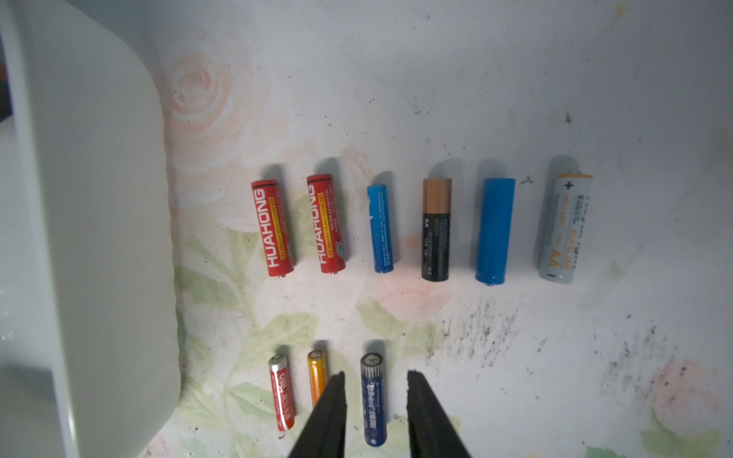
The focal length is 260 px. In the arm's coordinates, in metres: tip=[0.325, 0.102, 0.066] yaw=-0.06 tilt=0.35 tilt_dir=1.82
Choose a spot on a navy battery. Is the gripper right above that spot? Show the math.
Navy battery: at (372, 363)
Going straight down, the gripper lands at: (379, 315)
Offset right in the picture: about -0.004 m
Offset up in the picture: about -0.023 m
Picture right, in the arm's axes = (cos(yaw), sin(yaw)) = (cos(-0.06), sin(-0.06)) = (0.998, -0.060)
Picture up, in the arm's axes = (-sin(yaw), cos(yaw)) = (0.060, 0.998)
Move = offset right * picture right + offset up * picture up = -0.004 * (0.998, -0.060) + (-0.023) * (0.060, 0.998) = (-0.005, -0.023) m
New position = tip + move = (0.325, 0.102) + (-0.005, -0.023) = (0.320, 0.079) m
Distance to move = sqrt((-0.005)^2 + (-0.023)^2) = 0.024 m
Lined up (within 0.02 m)? 0.024 >= 0.02, so no
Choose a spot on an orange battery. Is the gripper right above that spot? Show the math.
Orange battery: at (317, 357)
Going straight down, the gripper lands at: (379, 315)
Offset right in the picture: about -0.036 m
Offset up in the picture: about -0.022 m
Picture right, in the arm's axes = (cos(yaw), sin(yaw)) = (cos(-0.06), sin(-0.06)) = (0.998, -0.060)
Picture up, in the arm's axes = (-sin(yaw), cos(yaw)) = (0.060, 0.998)
Move = offset right * picture right + offset up * picture up = -0.036 * (0.998, -0.060) + (-0.022) * (0.060, 0.998) = (-0.037, -0.020) m
New position = tip + move = (0.325, 0.102) + (-0.037, -0.020) = (0.288, 0.082) m
Distance to move = sqrt((-0.037)^2 + (-0.020)^2) = 0.042 m
Lined up (within 0.02 m)? 0.042 >= 0.02, so no
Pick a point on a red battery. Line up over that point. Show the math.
Red battery: at (324, 213)
Going straight down, the gripper lands at: (379, 315)
Offset right in the picture: about -0.027 m
Offset up in the picture: about 0.055 m
Picture right, in the arm's axes = (cos(yaw), sin(yaw)) = (cos(-0.06), sin(-0.06)) = (0.998, -0.060)
Picture up, in the arm's axes = (-sin(yaw), cos(yaw)) = (0.060, 0.998)
Move = offset right * picture right + offset up * picture up = -0.027 * (0.998, -0.060) + 0.055 * (0.060, 0.998) = (-0.024, 0.057) m
New position = tip + move = (0.325, 0.102) + (-0.024, 0.057) = (0.301, 0.159) m
Distance to move = sqrt((-0.024)^2 + 0.057^2) = 0.062 m
Already lined up (within 0.02 m)? 0.062 >= 0.02, so no
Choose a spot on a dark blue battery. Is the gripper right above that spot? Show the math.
Dark blue battery: at (497, 186)
Going straight down, the gripper lands at: (379, 315)
Offset right in the picture: about 0.056 m
Offset up in the picture: about 0.068 m
Picture right, in the arm's axes = (cos(yaw), sin(yaw)) = (cos(-0.06), sin(-0.06)) = (0.998, -0.060)
Picture up, in the arm's axes = (-sin(yaw), cos(yaw)) = (0.060, 0.998)
Move = offset right * picture right + offset up * picture up = 0.056 * (0.998, -0.060) + 0.068 * (0.060, 0.998) = (0.060, 0.065) m
New position = tip + move = (0.325, 0.102) + (0.060, 0.065) = (0.385, 0.167) m
Distance to move = sqrt(0.060^2 + 0.065^2) = 0.088 m
Lined up (within 0.02 m)? 0.088 >= 0.02, so no
